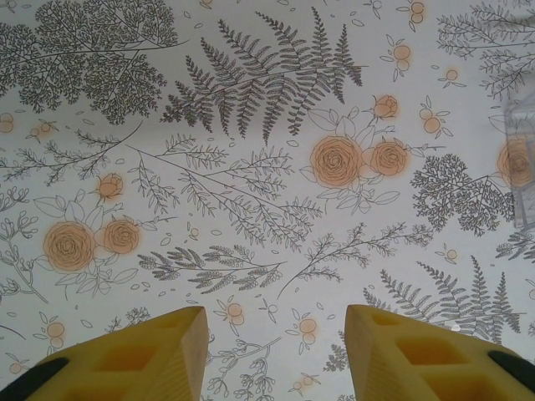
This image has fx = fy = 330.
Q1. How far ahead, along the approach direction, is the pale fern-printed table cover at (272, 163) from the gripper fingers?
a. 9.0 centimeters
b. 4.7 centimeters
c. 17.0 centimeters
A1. c

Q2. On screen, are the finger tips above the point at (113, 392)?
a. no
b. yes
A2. b

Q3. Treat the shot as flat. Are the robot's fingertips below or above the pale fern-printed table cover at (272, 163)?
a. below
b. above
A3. a

